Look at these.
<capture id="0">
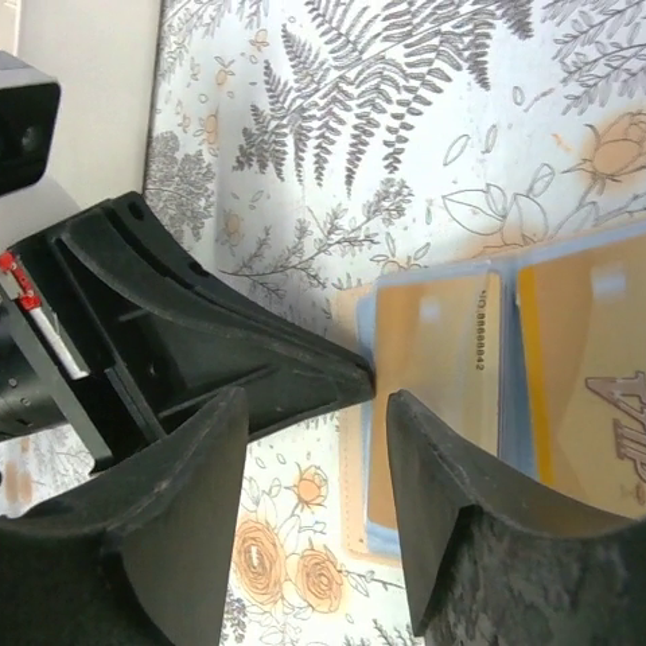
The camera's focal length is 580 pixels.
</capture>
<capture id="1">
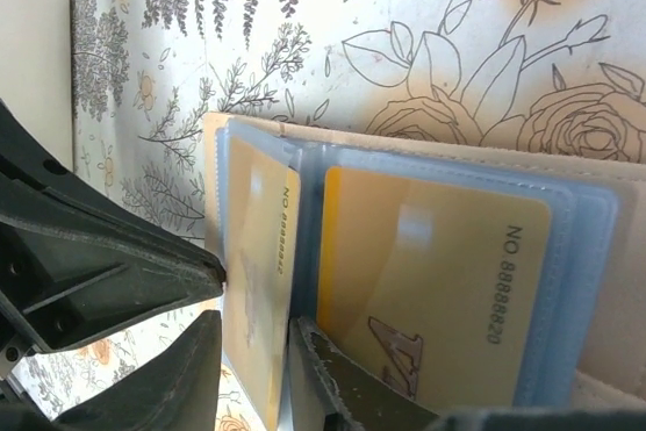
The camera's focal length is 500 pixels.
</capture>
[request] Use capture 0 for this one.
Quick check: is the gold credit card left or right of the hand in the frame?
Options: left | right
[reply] right
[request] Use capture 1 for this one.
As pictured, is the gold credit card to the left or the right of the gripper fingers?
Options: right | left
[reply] right
